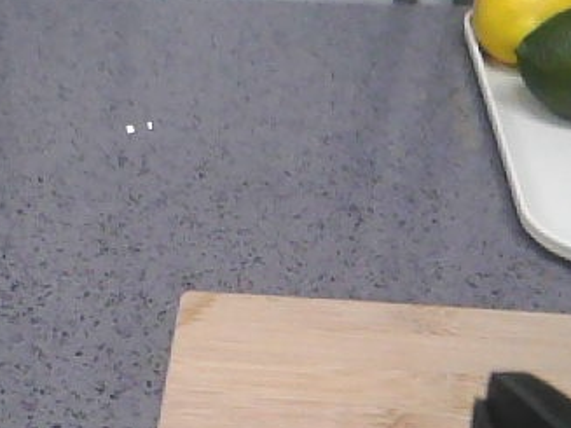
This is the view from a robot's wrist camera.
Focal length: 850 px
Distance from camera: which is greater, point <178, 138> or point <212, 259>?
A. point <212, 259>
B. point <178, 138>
B.
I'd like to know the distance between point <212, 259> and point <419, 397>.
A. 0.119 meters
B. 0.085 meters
A.
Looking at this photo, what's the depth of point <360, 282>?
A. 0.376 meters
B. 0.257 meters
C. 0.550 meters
A.
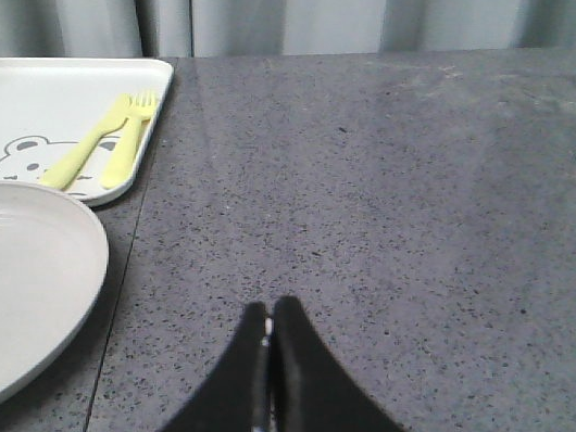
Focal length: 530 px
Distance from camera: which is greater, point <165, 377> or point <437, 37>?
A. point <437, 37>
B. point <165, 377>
A.
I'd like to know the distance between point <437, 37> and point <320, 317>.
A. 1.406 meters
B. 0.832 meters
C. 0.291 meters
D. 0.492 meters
D.
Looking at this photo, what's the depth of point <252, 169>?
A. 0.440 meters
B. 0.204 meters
A.
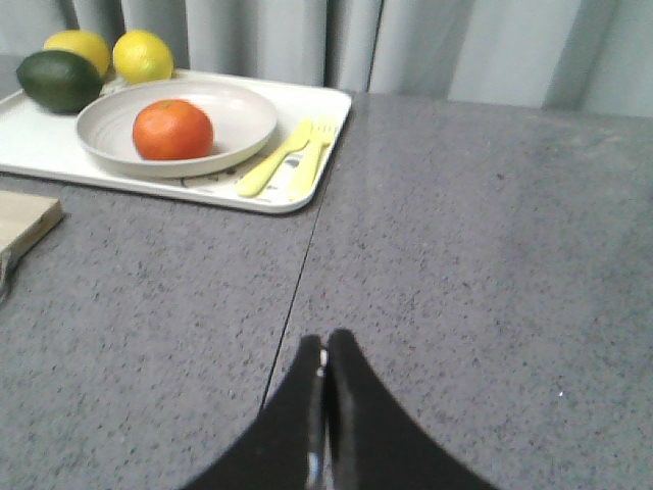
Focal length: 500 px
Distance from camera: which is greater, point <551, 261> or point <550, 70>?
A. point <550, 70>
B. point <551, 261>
A.
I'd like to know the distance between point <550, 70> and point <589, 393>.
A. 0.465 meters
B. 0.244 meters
A.
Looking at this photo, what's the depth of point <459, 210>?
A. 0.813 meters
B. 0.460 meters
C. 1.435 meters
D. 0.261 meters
B.
